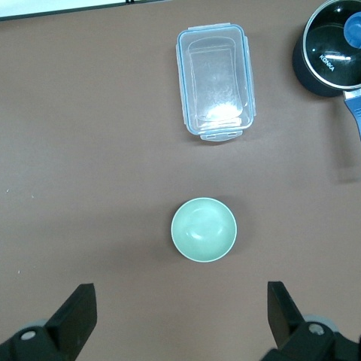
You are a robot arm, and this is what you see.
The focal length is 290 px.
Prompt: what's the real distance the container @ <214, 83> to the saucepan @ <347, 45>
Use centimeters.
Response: My estimate is 26 centimeters.

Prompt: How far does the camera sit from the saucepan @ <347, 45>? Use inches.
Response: The saucepan @ <347, 45> sits about 21 inches away.

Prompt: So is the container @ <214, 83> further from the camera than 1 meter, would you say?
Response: No

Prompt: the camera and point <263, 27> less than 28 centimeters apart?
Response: No

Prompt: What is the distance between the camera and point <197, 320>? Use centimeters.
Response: 65 centimeters.

